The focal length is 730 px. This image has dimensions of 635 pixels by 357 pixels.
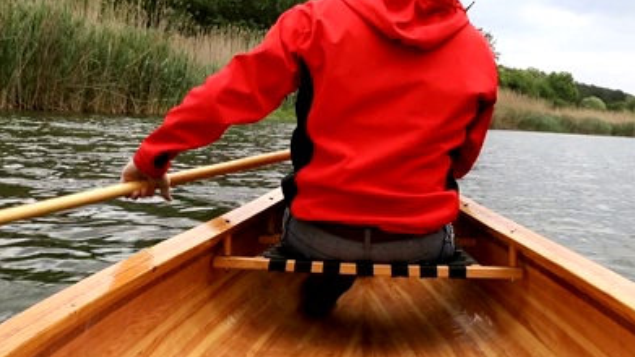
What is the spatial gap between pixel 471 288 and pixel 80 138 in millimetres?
5539

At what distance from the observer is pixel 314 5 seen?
1945mm

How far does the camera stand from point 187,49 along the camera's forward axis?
12238mm

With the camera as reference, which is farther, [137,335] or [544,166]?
[544,166]

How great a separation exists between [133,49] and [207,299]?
29.2ft

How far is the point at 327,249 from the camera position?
81.0 inches

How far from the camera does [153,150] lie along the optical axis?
2.00 m

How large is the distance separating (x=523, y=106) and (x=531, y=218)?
2391 centimetres

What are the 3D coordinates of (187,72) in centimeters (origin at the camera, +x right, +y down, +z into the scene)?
(-208, -171, 1169)

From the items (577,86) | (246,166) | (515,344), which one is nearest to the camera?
(515,344)

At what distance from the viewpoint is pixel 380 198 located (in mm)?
1945

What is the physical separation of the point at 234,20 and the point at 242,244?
26.5 meters

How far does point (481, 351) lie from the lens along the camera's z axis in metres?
2.15

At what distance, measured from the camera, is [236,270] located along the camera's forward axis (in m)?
2.41

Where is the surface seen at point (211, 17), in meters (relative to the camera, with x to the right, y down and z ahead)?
(-4.08, -6.25, 28.17)

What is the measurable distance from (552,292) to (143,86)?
9.73 meters

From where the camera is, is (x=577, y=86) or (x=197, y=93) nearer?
(x=197, y=93)

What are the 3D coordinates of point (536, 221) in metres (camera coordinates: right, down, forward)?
(1.71, 0.33, 5.75)

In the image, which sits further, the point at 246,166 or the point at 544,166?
the point at 544,166

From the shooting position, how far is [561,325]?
1.94m

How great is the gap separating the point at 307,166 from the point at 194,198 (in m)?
3.24

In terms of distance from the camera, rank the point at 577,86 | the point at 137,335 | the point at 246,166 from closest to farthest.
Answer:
the point at 137,335
the point at 246,166
the point at 577,86

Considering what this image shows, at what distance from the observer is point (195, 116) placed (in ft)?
6.14
